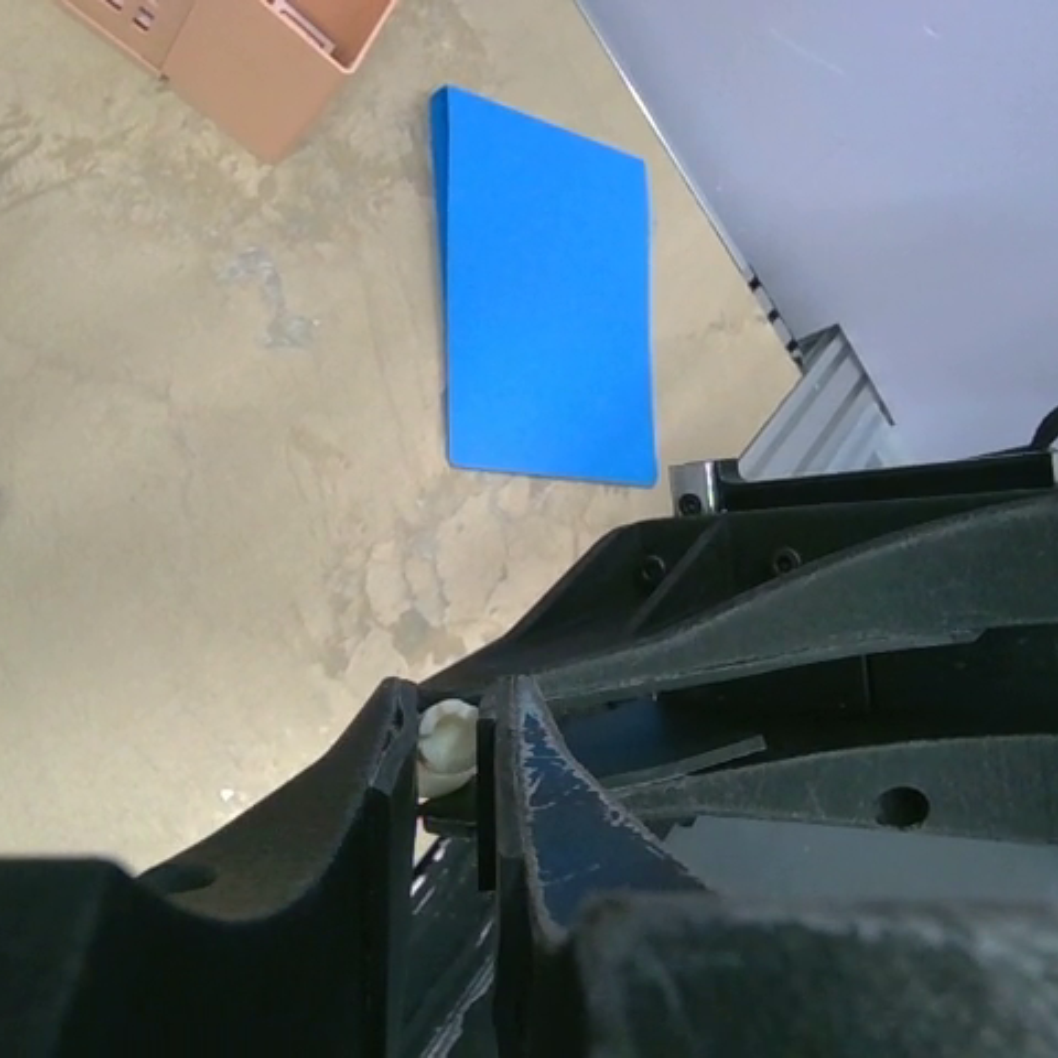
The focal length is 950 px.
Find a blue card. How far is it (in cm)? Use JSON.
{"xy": [549, 287], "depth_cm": 58.4}
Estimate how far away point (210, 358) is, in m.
0.46
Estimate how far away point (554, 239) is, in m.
0.59
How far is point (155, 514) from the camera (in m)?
0.43
